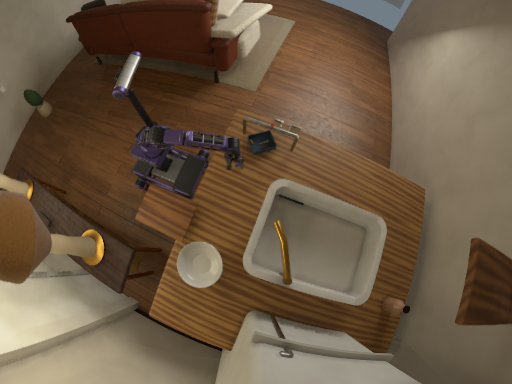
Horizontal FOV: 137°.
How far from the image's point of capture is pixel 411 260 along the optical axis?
1.239 metres

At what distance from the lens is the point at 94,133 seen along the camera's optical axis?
229.3 cm

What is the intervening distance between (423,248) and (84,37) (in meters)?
4.950

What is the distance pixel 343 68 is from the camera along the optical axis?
2.827 m

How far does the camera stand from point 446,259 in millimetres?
1054

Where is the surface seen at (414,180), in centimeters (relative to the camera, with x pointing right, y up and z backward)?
(163.4, 11.9, -178.3)

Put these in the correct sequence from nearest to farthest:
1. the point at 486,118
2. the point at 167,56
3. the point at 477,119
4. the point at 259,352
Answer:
the point at 259,352, the point at 486,118, the point at 477,119, the point at 167,56

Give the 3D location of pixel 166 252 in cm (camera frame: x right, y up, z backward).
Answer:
(-90.8, -61.4, -198.2)

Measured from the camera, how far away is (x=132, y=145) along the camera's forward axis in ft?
7.447

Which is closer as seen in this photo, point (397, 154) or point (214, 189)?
point (214, 189)

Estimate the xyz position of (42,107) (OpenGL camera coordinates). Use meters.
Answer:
(-3.704, 1.466, -2.161)

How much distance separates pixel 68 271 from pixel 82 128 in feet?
6.677

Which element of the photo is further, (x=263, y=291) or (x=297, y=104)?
(x=297, y=104)

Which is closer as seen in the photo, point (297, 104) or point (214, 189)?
point (214, 189)

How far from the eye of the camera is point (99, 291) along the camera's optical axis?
1519 millimetres

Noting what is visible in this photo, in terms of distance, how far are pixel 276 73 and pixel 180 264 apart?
2.692 m

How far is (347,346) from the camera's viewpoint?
0.817 m

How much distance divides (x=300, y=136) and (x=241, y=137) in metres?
0.409

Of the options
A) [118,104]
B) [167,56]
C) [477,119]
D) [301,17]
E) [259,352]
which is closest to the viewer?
[259,352]

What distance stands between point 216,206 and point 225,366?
3.280 feet

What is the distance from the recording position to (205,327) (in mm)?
1072

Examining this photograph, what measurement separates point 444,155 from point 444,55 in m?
1.320

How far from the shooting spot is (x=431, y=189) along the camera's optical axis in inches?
58.14
